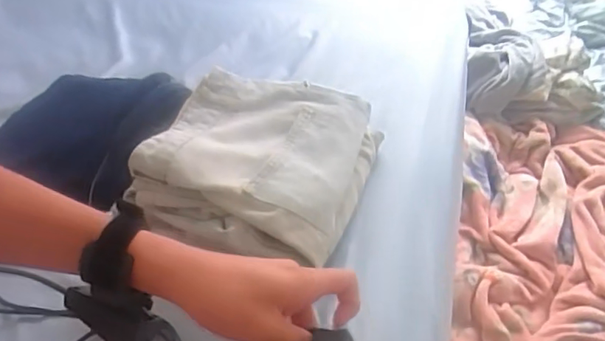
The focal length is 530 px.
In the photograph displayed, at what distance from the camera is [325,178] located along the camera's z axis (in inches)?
22.52

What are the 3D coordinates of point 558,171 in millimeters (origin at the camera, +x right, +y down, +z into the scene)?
(609, 3, 1269)

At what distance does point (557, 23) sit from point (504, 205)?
99.7 centimetres

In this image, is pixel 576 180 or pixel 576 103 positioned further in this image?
pixel 576 103

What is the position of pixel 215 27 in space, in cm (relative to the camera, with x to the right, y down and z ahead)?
(-16.5, -27.0, 100.6)

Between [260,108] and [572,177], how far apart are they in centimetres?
91.5

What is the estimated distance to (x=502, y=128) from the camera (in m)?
1.347

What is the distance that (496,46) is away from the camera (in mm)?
1482

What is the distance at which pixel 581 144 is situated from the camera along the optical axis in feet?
4.352

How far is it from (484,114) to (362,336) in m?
0.989

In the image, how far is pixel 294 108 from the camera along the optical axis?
0.649m

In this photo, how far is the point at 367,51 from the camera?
2.914 feet

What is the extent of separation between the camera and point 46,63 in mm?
932

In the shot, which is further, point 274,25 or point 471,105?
point 471,105

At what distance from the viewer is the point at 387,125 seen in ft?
2.525

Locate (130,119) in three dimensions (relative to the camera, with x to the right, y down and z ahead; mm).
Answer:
(-216, -64, 670)

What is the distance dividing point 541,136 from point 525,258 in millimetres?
383

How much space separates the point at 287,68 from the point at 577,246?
74.0 centimetres

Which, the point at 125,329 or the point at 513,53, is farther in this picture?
the point at 513,53

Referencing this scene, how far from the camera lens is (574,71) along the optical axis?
4.693 ft

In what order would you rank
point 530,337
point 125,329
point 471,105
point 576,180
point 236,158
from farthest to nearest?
point 471,105, point 576,180, point 530,337, point 236,158, point 125,329

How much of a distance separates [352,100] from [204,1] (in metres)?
0.540

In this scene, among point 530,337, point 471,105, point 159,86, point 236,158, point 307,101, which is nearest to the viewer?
point 236,158
